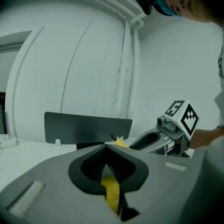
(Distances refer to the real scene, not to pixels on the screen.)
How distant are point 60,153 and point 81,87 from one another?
0.54 m

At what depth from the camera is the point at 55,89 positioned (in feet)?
1.34

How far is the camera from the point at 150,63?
0.83m

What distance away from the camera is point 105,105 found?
2.225 feet

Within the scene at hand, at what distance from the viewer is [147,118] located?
82.1 centimetres

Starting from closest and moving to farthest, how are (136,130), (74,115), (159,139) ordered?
(159,139) → (74,115) → (136,130)

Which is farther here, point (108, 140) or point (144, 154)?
point (108, 140)

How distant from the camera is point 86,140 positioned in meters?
0.50

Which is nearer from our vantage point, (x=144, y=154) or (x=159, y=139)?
(x=144, y=154)

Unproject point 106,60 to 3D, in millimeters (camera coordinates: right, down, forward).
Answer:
(-54, -559, 608)

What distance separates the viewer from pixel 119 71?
2.334 feet

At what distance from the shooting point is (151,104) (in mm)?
808

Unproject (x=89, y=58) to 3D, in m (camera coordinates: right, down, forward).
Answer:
(-0.209, -0.525, 0.514)

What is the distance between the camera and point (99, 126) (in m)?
0.54

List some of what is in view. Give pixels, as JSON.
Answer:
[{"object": "yellow box", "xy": [112, 192]}]

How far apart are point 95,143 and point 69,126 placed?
0.22m

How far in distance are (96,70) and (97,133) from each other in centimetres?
60.1

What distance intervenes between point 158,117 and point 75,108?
0.57 meters
